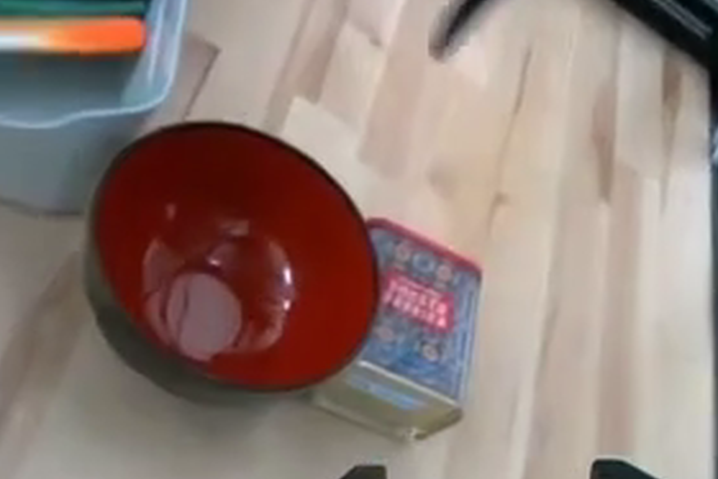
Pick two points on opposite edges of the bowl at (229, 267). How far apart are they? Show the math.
Physical size ≈ 11.1 cm
Edge pixels: (99, 193), (371, 320)
Apparent size = sqrt((371 - 99)^2 + (320 - 193)^2) = 300 px
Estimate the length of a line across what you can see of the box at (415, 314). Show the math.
Physical size ≈ 9.1 cm
Edge pixels: (380, 430), (437, 244)
Apparent size = sqrt((437 - 380)^2 + (430 - 244)^2) = 195 px
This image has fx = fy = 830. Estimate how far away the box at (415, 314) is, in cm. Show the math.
Depth = focal length * physical size / apparent size = 830 * 9.1 / 195 = 38.7 cm
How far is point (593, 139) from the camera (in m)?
0.579
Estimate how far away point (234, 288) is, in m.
0.344
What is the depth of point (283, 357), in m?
0.325
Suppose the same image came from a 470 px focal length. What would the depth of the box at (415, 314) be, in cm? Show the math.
Depth = focal length * physical size / apparent size = 470 * 9.1 / 195 = 21.9 cm
